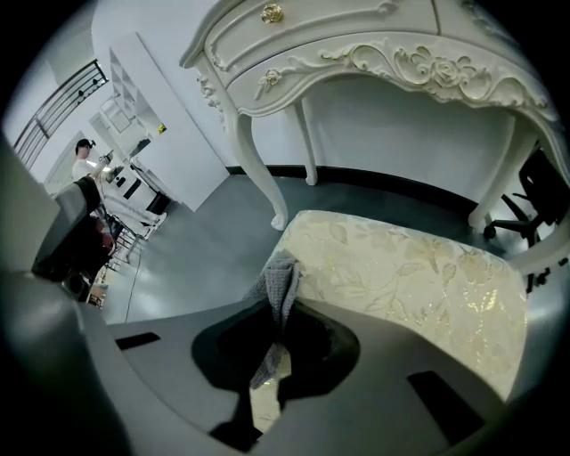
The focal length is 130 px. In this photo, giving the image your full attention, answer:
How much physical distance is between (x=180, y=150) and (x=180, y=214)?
2.464 ft

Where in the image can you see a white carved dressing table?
(375, 53)

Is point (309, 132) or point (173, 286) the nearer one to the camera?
point (309, 132)

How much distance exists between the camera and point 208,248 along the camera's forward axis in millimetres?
899

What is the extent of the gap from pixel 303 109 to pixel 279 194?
16.37 inches

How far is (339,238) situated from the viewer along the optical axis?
0.125 m

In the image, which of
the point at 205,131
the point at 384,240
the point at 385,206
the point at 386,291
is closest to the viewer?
the point at 386,291

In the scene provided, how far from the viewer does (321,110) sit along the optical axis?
1.596 ft

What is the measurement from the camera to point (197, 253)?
91.6cm

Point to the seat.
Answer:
(419,276)

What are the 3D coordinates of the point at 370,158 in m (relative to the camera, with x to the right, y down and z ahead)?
(0.422, -0.355, 0.549)

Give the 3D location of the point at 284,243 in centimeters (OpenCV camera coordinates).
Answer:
(0.1, 1.5, 15.1)

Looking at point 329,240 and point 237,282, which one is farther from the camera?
point 237,282

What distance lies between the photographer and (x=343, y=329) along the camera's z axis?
5.8cm

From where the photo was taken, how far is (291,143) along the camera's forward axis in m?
0.729

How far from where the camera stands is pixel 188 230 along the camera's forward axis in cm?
112.1

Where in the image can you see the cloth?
(278,289)

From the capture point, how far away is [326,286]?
0.105 metres

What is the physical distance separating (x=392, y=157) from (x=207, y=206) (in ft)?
4.753

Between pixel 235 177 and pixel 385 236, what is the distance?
4.694 feet
